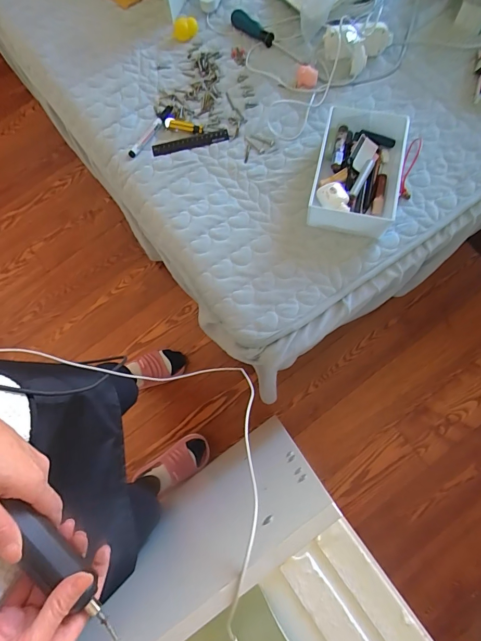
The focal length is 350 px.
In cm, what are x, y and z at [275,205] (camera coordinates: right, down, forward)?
(6.7, -22.0, 68.1)

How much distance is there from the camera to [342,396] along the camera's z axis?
41.47 inches

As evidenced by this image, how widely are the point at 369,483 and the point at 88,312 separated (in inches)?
38.53

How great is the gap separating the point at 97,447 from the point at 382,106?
81.0 centimetres

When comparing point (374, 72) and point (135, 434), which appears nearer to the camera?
point (374, 72)

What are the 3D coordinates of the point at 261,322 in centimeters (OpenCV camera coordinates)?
(3.6, 0.4, 62.3)

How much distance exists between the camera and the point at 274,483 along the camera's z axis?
0.553m

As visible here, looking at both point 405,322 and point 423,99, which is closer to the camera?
point 423,99

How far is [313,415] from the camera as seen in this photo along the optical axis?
1.075 m

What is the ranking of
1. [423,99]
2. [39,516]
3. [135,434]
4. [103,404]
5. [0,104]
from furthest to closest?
[0,104] → [135,434] → [423,99] → [103,404] → [39,516]

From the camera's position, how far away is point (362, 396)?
1043mm

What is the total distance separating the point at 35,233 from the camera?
3.821 ft

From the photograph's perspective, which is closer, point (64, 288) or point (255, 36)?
point (255, 36)

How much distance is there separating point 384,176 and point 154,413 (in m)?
0.857

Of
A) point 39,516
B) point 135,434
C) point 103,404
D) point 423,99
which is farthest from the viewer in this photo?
point 135,434

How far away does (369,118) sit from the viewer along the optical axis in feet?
2.143

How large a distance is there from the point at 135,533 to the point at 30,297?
2.936 feet

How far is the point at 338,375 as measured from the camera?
3.471 ft

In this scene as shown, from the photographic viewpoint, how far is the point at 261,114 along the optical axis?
731 millimetres

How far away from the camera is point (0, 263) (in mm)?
1150

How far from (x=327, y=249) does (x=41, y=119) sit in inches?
45.36

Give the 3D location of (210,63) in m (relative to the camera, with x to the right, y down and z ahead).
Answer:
(-0.066, -0.562, 0.774)

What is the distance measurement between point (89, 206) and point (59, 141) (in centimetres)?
26.4
